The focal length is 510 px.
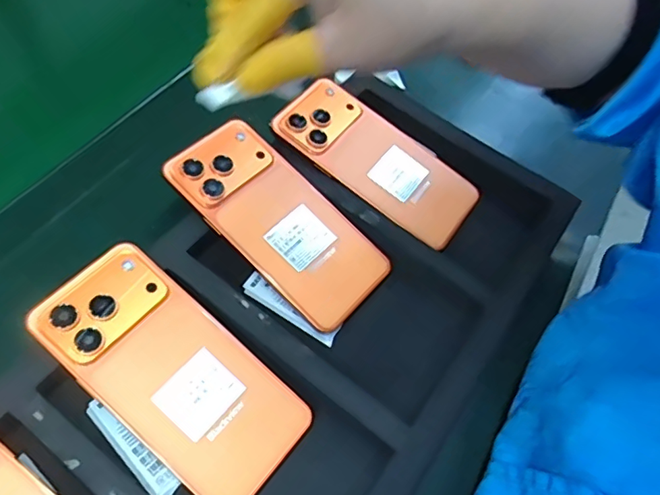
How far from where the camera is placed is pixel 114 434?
0.297 metres

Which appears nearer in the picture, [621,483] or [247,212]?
[621,483]

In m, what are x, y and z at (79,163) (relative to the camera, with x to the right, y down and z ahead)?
(-0.184, -0.062, 0.377)

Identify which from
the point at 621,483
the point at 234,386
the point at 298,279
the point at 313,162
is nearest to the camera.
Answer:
the point at 621,483

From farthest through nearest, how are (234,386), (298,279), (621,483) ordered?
(298,279)
(234,386)
(621,483)

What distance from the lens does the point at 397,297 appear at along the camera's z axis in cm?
35.8

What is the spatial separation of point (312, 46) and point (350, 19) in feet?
0.065

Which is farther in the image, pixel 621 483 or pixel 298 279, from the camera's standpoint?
pixel 298 279

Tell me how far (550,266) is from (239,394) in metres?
0.251

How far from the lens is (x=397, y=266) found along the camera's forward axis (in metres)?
0.365

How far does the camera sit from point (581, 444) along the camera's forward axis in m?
0.235

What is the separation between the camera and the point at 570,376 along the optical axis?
0.260 metres

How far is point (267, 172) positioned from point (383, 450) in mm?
203

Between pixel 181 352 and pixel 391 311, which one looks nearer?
pixel 181 352

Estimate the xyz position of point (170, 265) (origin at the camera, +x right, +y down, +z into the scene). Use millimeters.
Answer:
(-105, 12, 336)

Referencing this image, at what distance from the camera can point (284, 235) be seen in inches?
14.00

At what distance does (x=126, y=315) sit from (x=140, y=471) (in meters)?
0.089

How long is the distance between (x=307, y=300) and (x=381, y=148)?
0.143m

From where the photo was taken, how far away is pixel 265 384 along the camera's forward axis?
1.012 ft

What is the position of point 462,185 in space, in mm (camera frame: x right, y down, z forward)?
(106, -50, 409)

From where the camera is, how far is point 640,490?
8.17 inches

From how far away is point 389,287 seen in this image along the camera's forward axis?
360 mm

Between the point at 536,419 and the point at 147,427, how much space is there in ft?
0.694
